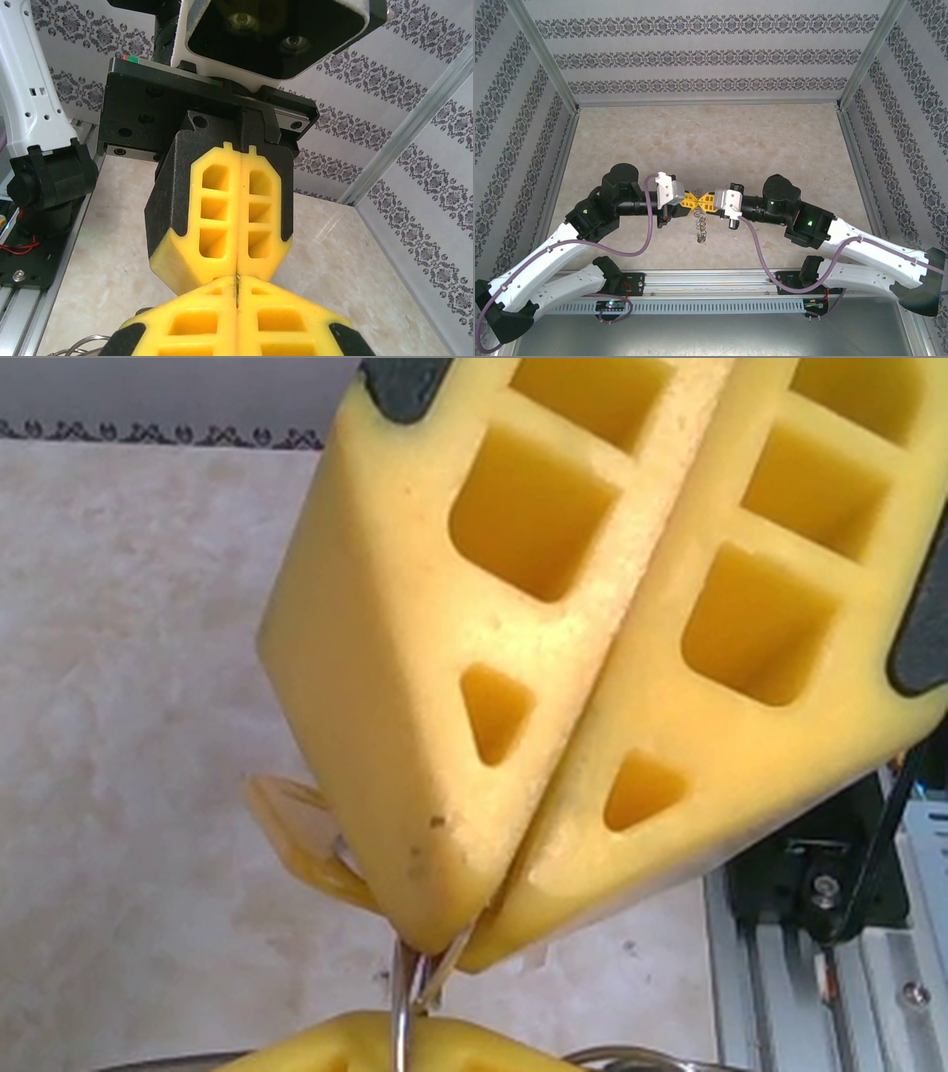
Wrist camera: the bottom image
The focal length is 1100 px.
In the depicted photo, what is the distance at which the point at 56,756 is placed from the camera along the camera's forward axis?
20.49 inches

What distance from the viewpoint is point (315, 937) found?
0.453m

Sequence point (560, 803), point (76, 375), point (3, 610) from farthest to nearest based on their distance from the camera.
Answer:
point (76, 375) → point (3, 610) → point (560, 803)

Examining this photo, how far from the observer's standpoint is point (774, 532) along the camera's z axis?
0.086 m

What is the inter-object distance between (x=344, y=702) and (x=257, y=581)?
0.547 metres

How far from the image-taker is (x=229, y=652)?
574mm

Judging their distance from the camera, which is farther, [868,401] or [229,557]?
[229,557]

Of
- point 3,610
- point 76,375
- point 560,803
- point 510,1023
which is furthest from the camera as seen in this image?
point 76,375

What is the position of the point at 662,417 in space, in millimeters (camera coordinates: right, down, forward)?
(15, -23, 85)

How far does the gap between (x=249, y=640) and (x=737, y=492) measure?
0.517 meters

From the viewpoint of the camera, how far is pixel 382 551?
0.078 m

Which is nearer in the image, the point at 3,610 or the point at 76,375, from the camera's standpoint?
the point at 3,610

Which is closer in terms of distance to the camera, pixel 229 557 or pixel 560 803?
pixel 560 803

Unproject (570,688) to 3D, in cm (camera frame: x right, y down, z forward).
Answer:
(0.7, -0.2, 8.0)

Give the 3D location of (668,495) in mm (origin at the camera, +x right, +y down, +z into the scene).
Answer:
(15, -17, 84)

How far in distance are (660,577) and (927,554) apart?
23mm

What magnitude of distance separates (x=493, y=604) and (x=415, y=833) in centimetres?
1.7

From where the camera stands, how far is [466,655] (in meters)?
0.078

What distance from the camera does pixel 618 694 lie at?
8.1 centimetres

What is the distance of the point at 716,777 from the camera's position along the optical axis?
81mm

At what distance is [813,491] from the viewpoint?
0.297 ft

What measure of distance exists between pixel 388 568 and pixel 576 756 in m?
0.019

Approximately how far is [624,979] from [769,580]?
0.377 metres
